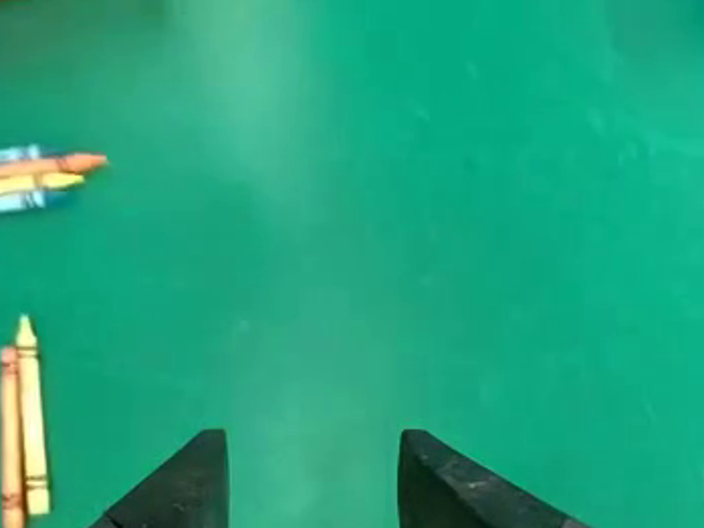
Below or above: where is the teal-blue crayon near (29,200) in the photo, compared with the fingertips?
above
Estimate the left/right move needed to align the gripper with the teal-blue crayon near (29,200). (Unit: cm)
left: 12.7
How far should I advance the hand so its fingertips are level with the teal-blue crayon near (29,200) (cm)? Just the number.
23.6
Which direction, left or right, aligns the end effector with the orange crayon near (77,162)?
left
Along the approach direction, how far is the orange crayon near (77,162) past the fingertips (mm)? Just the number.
243
